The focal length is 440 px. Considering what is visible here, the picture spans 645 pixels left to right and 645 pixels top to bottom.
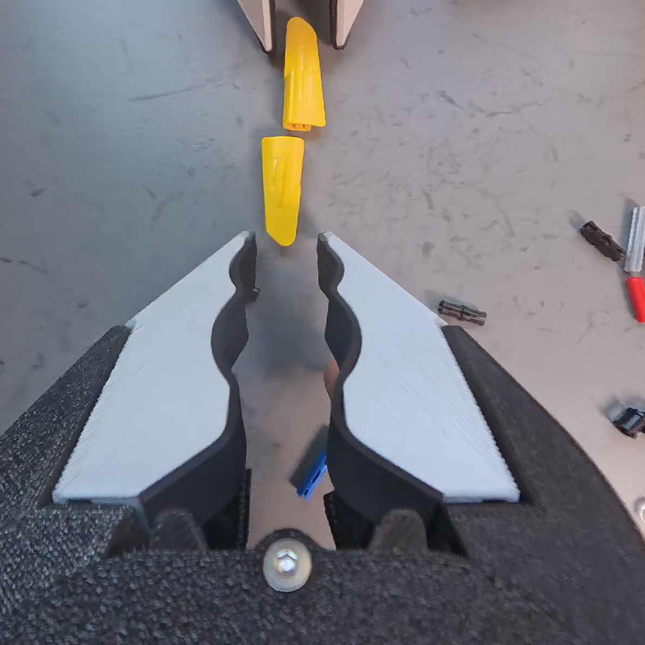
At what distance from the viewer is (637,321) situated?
16.5 centimetres

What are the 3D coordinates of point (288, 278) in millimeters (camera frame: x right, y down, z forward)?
(-13, -17, 157)

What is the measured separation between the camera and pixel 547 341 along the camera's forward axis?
164 millimetres

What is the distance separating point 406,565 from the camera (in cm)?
5.5

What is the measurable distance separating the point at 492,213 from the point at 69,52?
0.17 metres

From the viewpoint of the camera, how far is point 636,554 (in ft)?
0.21

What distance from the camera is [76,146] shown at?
150mm

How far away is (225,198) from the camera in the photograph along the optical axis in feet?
0.51

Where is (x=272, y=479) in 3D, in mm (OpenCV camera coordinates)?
(-19, 54, 160)

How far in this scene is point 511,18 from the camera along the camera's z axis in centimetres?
15.9

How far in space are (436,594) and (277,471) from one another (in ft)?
0.37

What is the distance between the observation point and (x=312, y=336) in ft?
0.52

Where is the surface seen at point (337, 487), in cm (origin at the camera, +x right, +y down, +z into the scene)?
(0.2, 2.9, 8.2)

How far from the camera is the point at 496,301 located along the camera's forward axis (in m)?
0.16
